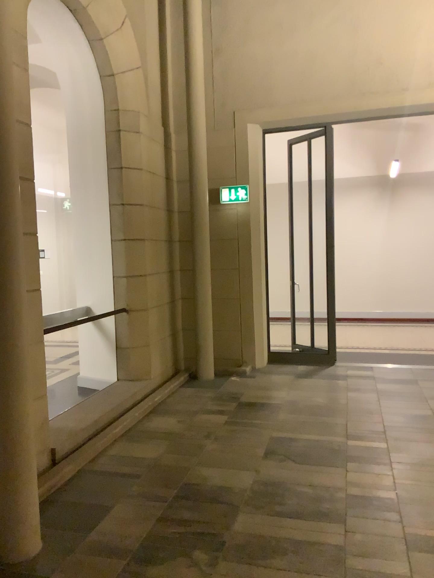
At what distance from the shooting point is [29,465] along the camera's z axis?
2445 millimetres

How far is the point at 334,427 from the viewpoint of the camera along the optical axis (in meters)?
4.04

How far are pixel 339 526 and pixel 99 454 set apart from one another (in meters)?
1.85

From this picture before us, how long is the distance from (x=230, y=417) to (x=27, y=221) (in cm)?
271

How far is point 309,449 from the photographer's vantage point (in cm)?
362

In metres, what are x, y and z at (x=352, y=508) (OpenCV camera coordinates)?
(0.80, 1.32, 2.80)

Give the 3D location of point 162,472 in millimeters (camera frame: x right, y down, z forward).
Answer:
(-372, 1324, 3346)

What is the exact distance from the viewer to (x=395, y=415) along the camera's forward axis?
13.9ft

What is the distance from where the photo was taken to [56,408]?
4527 millimetres

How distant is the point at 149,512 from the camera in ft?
9.25

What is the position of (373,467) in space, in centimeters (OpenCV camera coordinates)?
(108, 127, 330)

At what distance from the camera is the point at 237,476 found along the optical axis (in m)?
3.24

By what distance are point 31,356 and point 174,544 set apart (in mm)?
1229

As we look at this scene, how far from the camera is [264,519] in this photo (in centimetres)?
271

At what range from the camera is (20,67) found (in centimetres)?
239

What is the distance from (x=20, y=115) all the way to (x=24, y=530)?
210cm

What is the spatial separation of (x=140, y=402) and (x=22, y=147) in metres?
3.01
